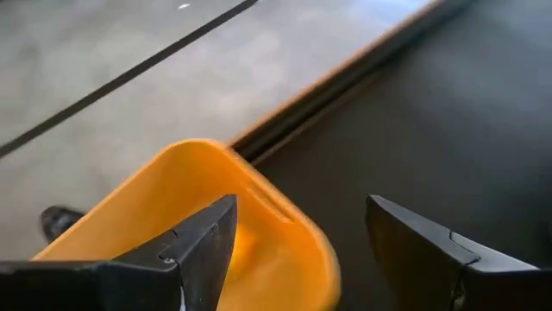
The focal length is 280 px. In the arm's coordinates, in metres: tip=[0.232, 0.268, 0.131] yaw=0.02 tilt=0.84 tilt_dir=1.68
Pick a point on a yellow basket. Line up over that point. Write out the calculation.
Yellow basket: pixel (282, 276)
Going straight down, the gripper lands at: (307, 241)
Error right in the picture ≈ -0.019 m
Error up in the picture ≈ -0.016 m
Picture right, in the arm's axes = (cos(yaw), sin(yaw)) = (cos(0.02), sin(0.02)) = (1.000, 0.020)
Picture up, in the arm's axes = (-sin(yaw), cos(yaw)) = (-0.020, 1.000)
Move = error right · picture right + error up · picture up = -0.019 · (1.000, 0.020) + (-0.016) · (-0.020, 1.000) = (-0.019, -0.016) m
Goal = tip + move = (0.232, 0.268) + (-0.019, -0.016) = (0.213, 0.252) m
Distance to move = √((-0.019)² + (-0.016)²) = 0.025 m
Lined up already (within 0.02 m)? 0.025 ≥ 0.02, so no
